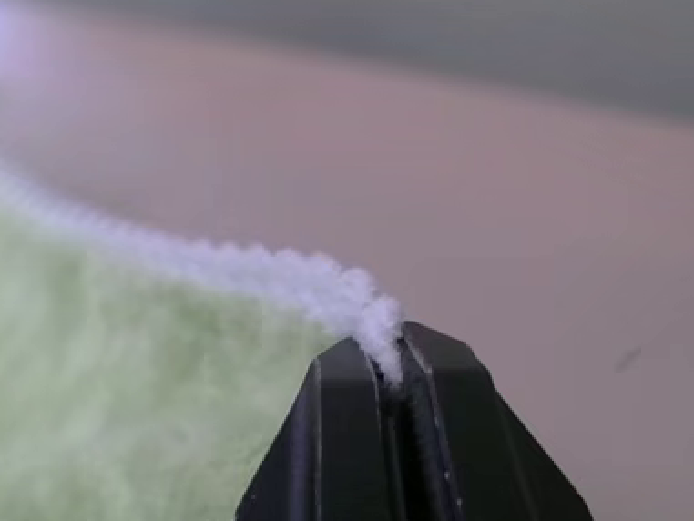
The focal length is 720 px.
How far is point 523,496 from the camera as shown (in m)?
0.06

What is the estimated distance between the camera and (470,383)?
7.6cm

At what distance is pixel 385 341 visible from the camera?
0.291 feet

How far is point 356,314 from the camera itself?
0.10 metres

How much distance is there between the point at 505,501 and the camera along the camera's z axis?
0.06m

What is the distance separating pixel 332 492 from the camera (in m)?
0.06

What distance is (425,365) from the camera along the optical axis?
78 millimetres

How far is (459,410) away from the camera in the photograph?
7.2cm

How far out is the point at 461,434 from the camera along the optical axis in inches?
2.71
